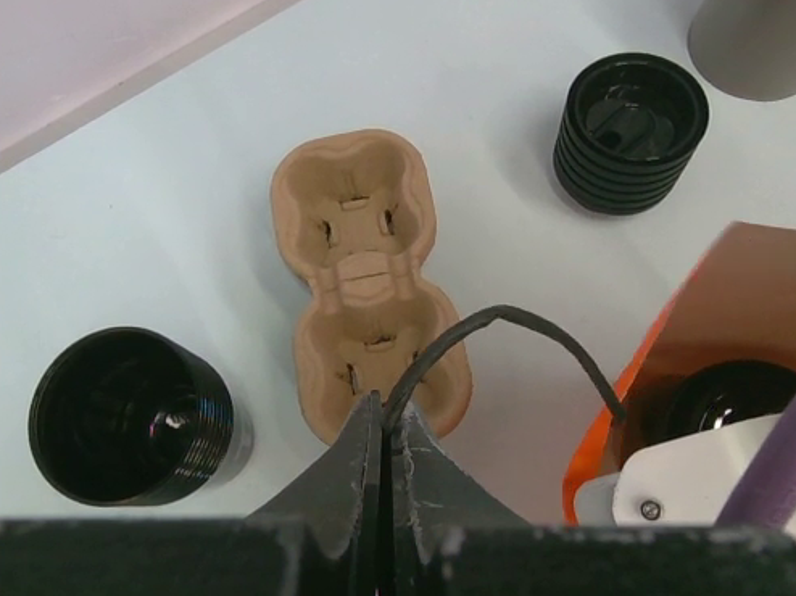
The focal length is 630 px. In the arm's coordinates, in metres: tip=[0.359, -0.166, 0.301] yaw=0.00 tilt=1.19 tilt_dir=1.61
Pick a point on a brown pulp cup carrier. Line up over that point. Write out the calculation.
Brown pulp cup carrier: at (350, 194)
Where the gripper would land: (427, 488)
Gap right in the picture ~ -0.051 m
Gap up in the picture ~ 0.204 m
Picture right, in the arm's axes = (cos(yaw), sin(yaw)) = (cos(0.00), sin(0.00)) = (1.000, 0.000)
Picture up, in the arm's axes = (-sin(yaw), cos(yaw)) = (0.000, 1.000)
Move = gap right * picture right + gap up * picture up = -0.051 * (1.000, 0.000) + 0.204 * (0.000, 1.000) = (-0.051, 0.204) m
Goal = tip + move = (0.359, -0.166) + (-0.051, 0.204) = (0.308, 0.038) m
Length of the move = sqrt((-0.051)**2 + 0.204**2) = 0.210 m
Lined up before the move (within 0.02 m)? 0.210 >= 0.02, so no
